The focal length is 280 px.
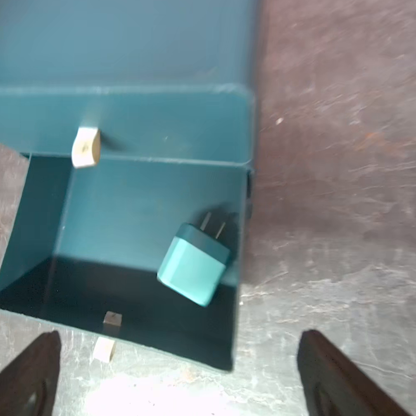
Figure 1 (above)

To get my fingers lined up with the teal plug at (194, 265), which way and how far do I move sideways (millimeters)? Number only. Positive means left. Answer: -13
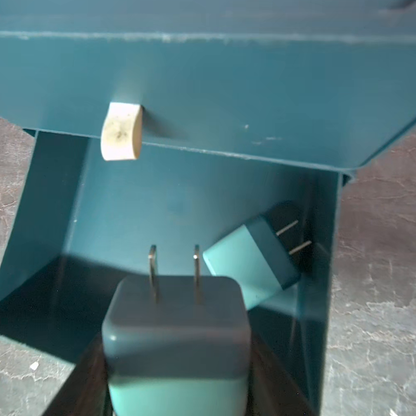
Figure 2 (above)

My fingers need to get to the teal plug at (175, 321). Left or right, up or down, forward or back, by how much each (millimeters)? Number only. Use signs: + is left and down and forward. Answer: (0, -27, -12)
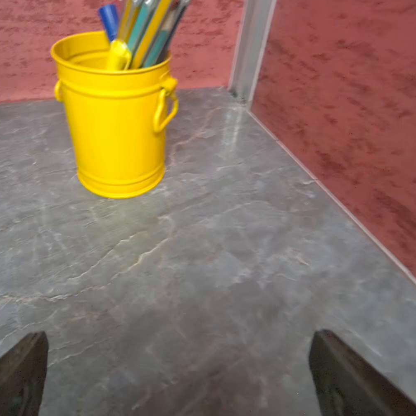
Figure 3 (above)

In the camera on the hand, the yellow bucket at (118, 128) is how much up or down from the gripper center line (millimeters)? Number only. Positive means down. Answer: -30
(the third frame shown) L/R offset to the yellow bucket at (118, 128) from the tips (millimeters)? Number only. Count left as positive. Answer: 47
